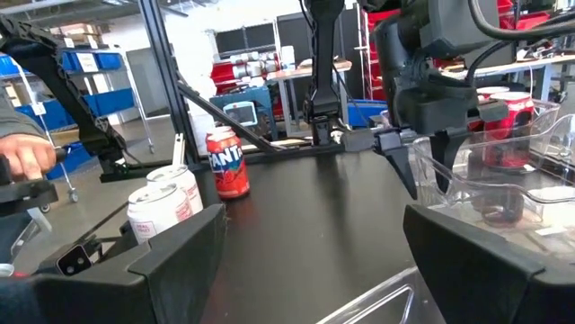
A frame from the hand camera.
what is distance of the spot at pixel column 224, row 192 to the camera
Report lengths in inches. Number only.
22.2

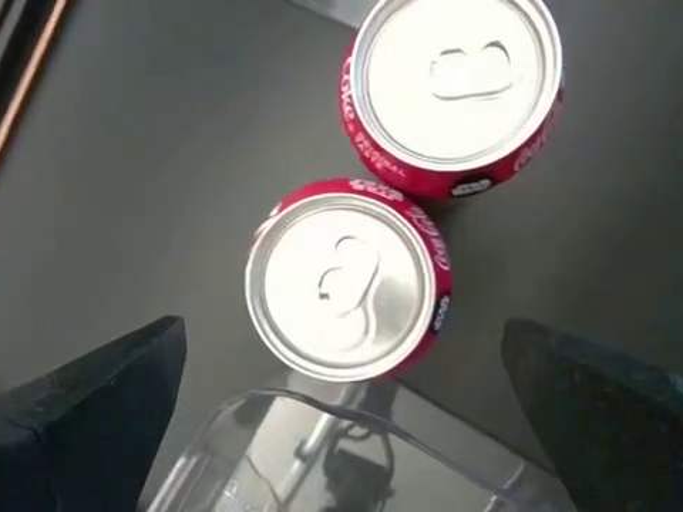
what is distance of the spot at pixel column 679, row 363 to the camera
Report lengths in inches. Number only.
9.3

